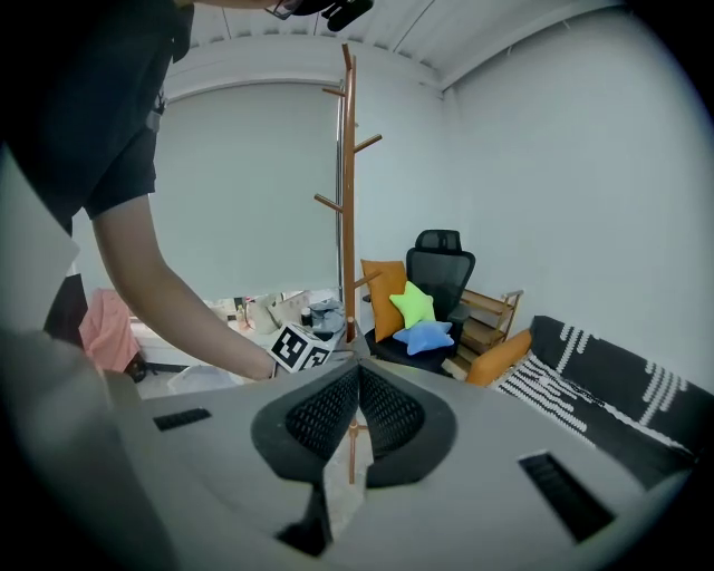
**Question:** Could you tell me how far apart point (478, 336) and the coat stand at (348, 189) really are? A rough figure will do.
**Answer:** around 129 centimetres

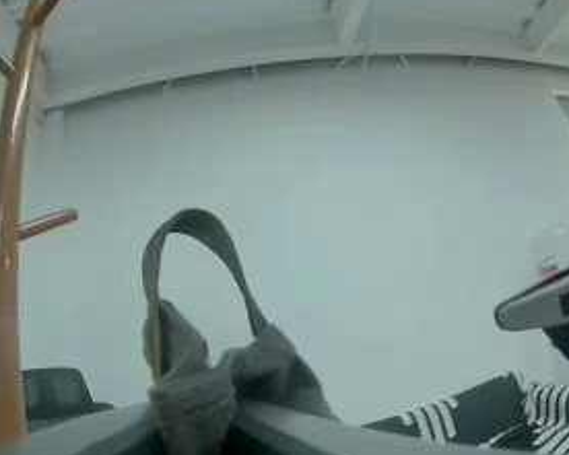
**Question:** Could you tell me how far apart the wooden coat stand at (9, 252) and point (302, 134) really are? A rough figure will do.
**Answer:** around 186 centimetres

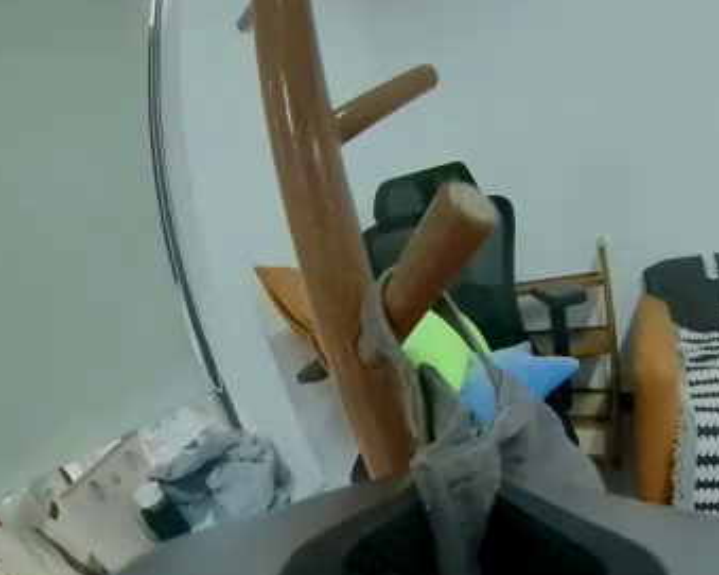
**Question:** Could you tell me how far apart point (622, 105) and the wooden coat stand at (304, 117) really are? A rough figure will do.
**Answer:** around 139 centimetres

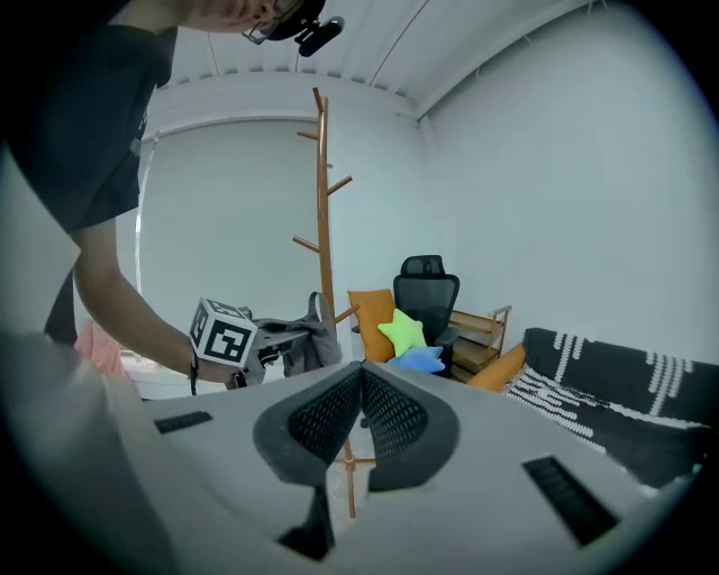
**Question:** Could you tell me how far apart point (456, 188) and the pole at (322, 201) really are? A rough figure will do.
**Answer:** around 150 centimetres

